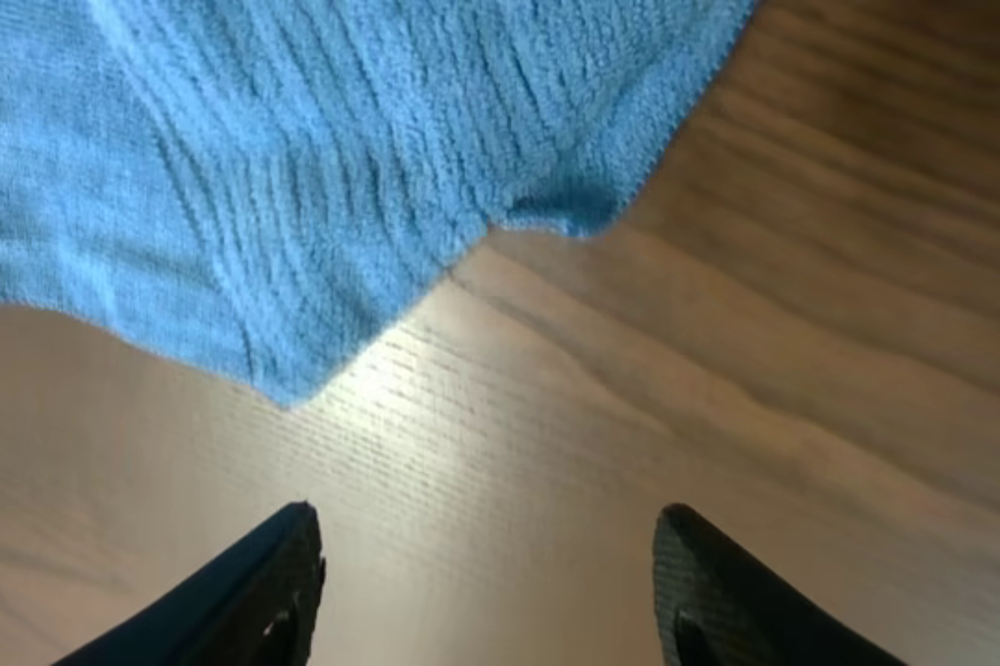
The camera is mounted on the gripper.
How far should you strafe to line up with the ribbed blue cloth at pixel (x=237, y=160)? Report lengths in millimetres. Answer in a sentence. The lateral shift required before the jaws line up with the ribbed blue cloth at pixel (x=237, y=160) is 67 mm left.
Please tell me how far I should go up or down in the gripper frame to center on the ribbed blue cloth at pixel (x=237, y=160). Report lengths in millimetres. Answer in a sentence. In the wrist view, the vertical jog that puts the tool tip in line with the ribbed blue cloth at pixel (x=237, y=160) is 46 mm up.
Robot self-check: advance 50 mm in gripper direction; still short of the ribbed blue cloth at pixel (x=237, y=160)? yes
